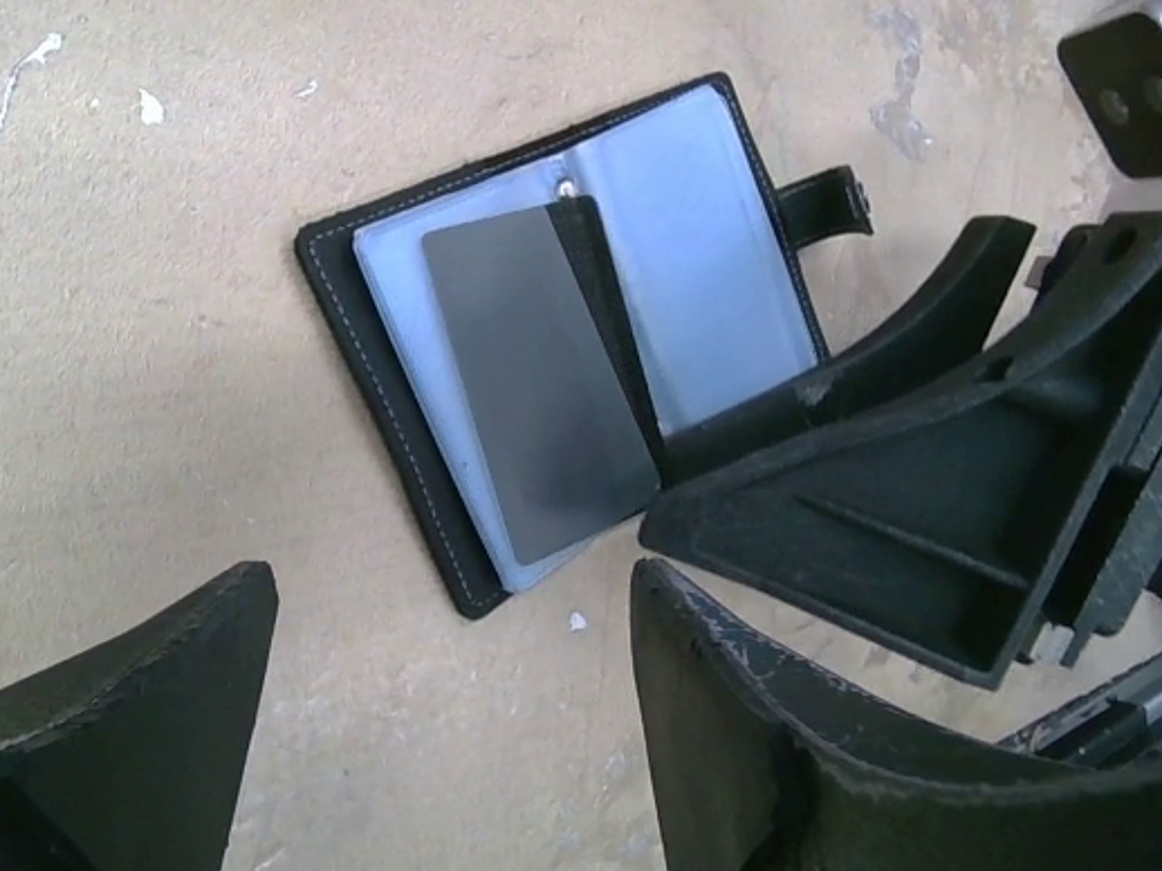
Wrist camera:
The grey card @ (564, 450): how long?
About 86 mm, I think.
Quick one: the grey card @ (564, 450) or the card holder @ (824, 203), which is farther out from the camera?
The farther one is the card holder.
